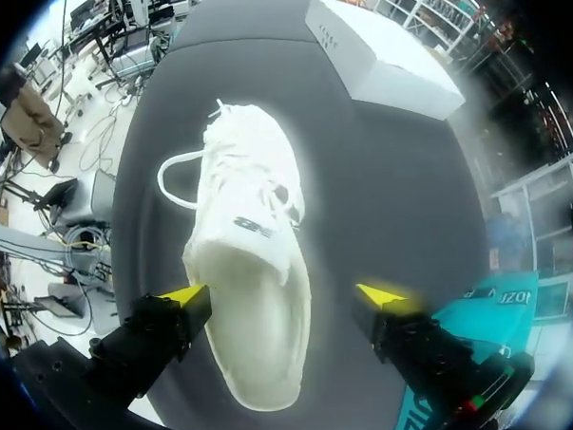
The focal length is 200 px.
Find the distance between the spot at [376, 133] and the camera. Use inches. about 11 in
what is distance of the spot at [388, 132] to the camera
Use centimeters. about 29 cm
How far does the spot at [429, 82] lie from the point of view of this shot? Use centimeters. about 23 cm
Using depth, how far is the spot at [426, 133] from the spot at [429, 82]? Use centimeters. about 11 cm
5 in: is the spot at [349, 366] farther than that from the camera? yes
